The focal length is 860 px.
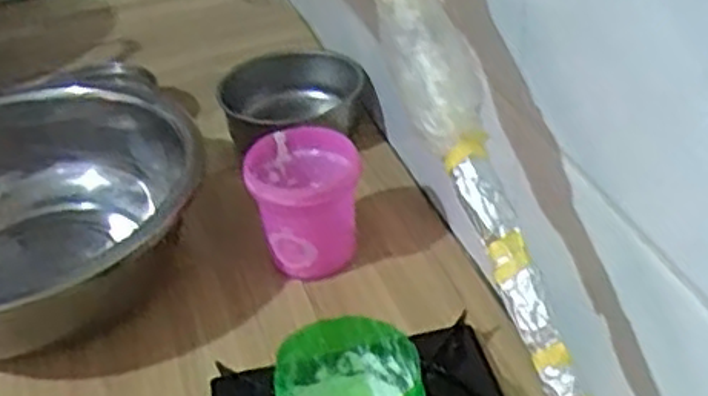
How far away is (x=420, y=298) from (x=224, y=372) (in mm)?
198

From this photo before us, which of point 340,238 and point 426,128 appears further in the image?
point 340,238

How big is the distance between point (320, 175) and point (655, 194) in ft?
1.037

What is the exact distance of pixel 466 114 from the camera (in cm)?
47.6

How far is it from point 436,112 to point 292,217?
0.818ft

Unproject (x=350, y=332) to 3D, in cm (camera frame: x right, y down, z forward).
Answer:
(-0.2, 8.9, 57.1)

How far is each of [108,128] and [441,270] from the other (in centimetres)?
41.5

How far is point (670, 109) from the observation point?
50.4 cm

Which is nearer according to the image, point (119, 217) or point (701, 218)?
point (701, 218)

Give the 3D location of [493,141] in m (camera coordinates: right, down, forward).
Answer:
(0.083, -0.033, 0.515)

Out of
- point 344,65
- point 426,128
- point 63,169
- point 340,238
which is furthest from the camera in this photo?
point 344,65

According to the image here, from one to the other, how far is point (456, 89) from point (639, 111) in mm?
115

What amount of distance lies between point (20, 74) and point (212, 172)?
0.407 m

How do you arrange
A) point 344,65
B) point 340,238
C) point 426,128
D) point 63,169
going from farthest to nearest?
point 344,65, point 63,169, point 340,238, point 426,128

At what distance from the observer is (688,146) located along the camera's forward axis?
0.495m

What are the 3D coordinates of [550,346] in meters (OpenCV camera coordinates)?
(0.101, 0.076, 0.441)

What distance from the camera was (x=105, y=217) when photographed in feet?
2.747

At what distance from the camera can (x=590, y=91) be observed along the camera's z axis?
524mm

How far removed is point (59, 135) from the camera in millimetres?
954

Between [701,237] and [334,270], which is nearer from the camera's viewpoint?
[701,237]

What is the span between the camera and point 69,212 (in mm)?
852

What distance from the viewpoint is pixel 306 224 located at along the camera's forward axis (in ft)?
2.315

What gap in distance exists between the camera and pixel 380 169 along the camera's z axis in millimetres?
852
